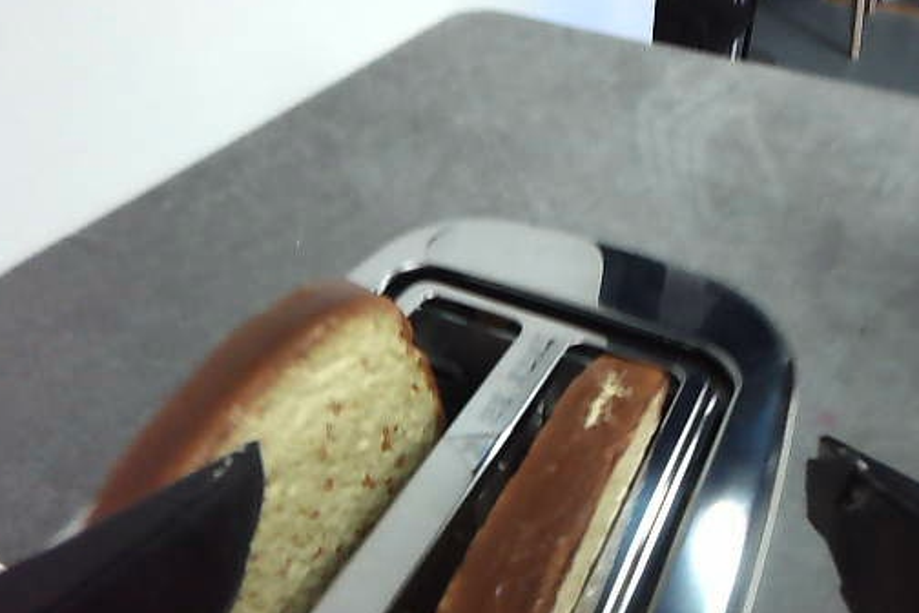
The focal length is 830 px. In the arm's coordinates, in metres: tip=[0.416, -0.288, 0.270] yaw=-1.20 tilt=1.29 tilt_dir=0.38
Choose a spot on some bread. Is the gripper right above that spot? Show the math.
Bread: pixel (515, 590)
Going straight down, the gripper lands at: (545, 598)
Error right in the picture: about -0.006 m
Error up in the picture: about 0.001 m
Picture right, in the arm's axes = (cos(yaw), sin(yaw)) = (cos(-1.20), sin(-1.20)) = (0.362, -0.932)
Picture up, in the arm's axes = (-sin(yaw), cos(yaw)) = (0.932, 0.362)
Move = error right * picture right + error up * picture up = -0.006 * (0.362, -0.932) + 0.001 * (0.932, 0.362) = (-0.001, 0.006) m
Goal = tip + move = (0.416, -0.288) + (-0.001, 0.006) = (0.415, -0.282) m
Length of the move = sqrt((-0.001)^2 + 0.006^2) = 0.006 m
Lined up (within 0.02 m)? 0.006 < 0.02, so yes
